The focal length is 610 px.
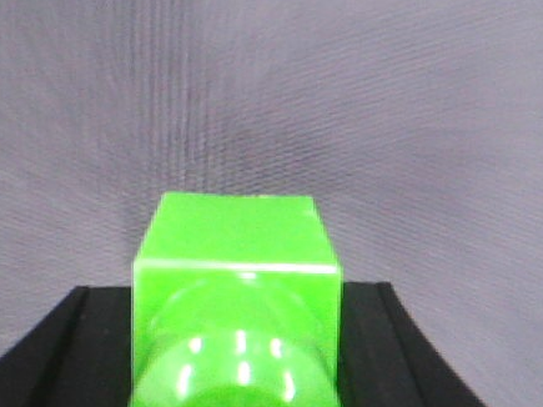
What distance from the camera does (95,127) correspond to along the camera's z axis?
0.167 meters

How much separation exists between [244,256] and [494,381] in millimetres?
120

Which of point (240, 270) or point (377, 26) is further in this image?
point (377, 26)

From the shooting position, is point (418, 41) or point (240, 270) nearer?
point (240, 270)

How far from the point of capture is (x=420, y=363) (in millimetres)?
91

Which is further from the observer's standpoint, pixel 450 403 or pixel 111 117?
pixel 111 117

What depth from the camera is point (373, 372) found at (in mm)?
89

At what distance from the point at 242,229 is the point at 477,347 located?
10.6cm

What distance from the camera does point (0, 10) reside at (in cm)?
15.9

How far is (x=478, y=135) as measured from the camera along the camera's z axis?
17.6 cm

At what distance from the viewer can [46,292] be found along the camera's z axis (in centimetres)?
17.4

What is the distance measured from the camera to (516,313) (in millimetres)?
186

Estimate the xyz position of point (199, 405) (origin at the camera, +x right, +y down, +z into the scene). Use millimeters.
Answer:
(-10, 26, 83)

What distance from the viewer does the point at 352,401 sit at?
87 mm

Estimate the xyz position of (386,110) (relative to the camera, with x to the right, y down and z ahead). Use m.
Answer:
(0.032, -0.026, 0.172)

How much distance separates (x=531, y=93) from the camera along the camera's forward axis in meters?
0.175

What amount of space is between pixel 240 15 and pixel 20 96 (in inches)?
2.53

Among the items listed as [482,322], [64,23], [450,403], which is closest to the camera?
[450,403]

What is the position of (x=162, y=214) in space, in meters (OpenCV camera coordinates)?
(-0.021, 0.002, 0.117)

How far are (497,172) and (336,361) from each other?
10.2 cm

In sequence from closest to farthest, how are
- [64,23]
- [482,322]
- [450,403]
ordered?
[450,403]
[64,23]
[482,322]

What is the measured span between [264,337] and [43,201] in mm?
105
